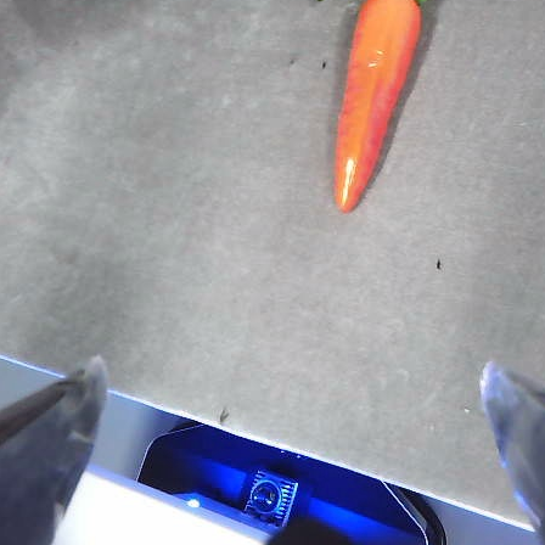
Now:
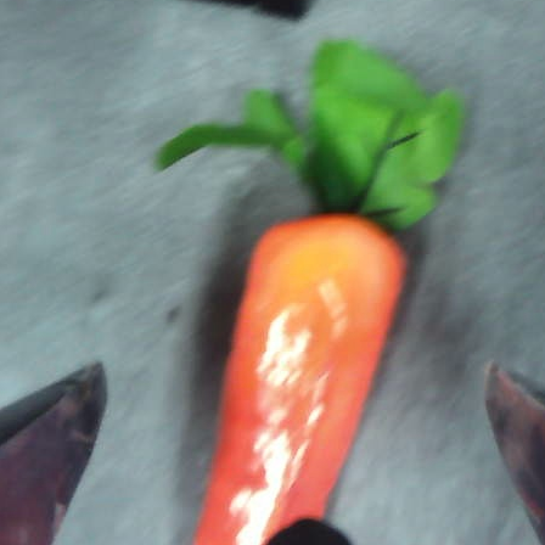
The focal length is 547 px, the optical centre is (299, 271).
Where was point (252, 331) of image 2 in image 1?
[359, 35]
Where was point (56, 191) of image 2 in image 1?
[272, 24]
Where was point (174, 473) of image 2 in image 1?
[327, 123]
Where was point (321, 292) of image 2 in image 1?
[385, 15]
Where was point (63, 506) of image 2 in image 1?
on the gripper
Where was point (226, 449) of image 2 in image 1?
[350, 79]
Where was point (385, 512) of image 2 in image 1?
[417, 125]
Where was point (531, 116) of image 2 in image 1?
out of view
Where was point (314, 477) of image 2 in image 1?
[384, 89]
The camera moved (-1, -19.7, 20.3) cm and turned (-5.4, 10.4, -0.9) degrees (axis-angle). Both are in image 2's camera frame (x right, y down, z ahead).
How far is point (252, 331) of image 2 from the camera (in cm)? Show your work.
In image 1: (359, 35)
Lens distortion: small
Corrected for the turn = (359, 35) rotated by (5.4, -10.4, 0.9) degrees = (264, -28)
Disparity in y = -28 - 331 = -359 px
Pixels from centre = -28 - 271 = -299 px
Depth = (focal length × move down - pixels from centre × move ahead) / disparity = (547 × (-19.7) - (-299) × 20.3) / (-359) = (-10775.9 - (-6069.7)) / (-359) = -4706.2 / (-359) = 13.1 cm
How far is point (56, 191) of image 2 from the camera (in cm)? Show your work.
In image 1: (272, 24)
Lens distortion: small
Corrected for the turn = (272, 24) rotated by (5.4, -10.4, 0.9) degrees = (171, -50)
Disparity in y = -50 - 191 = -241 px
Pixels from centre = -50 - 271 = -321 px
Depth = (focal length × move down - pixels from centre × move ahead) / disparity = (547 × (-19.7) - (-321) × 20.3) / (-241) = (-10775.9 - (-6516.3)) / (-241) = -4259.6 / (-241) = 17.7 cm
